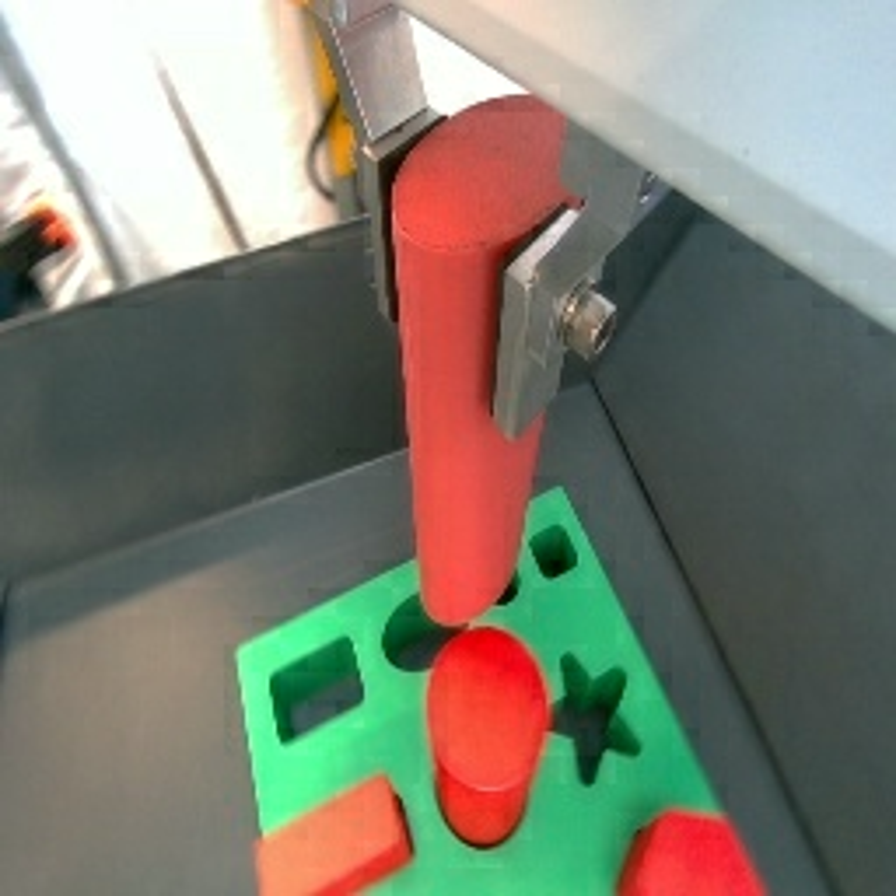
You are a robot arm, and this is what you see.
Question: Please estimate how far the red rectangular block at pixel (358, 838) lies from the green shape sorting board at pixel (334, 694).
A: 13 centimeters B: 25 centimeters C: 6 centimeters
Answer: A

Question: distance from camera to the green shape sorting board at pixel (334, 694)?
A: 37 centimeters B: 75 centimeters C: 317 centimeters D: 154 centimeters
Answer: A

